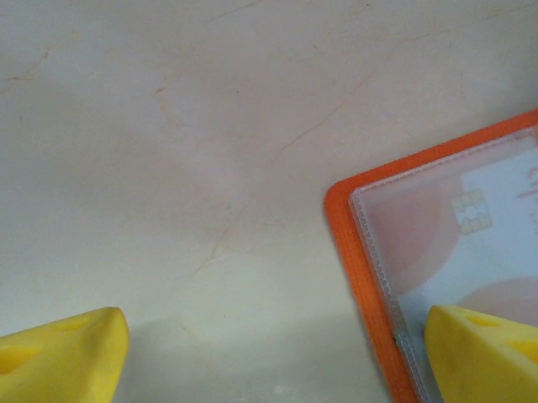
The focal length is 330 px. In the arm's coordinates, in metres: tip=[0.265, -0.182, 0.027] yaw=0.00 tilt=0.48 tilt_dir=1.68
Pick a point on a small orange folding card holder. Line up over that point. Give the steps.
Small orange folding card holder: pixel (434, 227)
Spot straight below the gripper: (277, 311)
Error right in the picture ≈ 0.049 m
Error up in the picture ≈ 0.027 m
Picture right, in the arm's axes = (cos(yaw), sin(yaw)) = (cos(0.00), sin(0.00)) = (1.000, 0.000)
Picture up, in the arm's axes = (-sin(yaw), cos(yaw)) = (0.000, 1.000)
Move = error right * picture right + error up * picture up = 0.049 * (1.000, 0.000) + 0.027 * (0.000, 1.000) = (0.049, 0.027) m
New position = tip + move = (0.265, -0.182) + (0.049, 0.027) = (0.314, -0.155) m
Distance to move = sqrt(0.049^2 + 0.027^2) = 0.056 m
Lined up to begin with (within 0.02 m)? 0.056 >= 0.02, so no
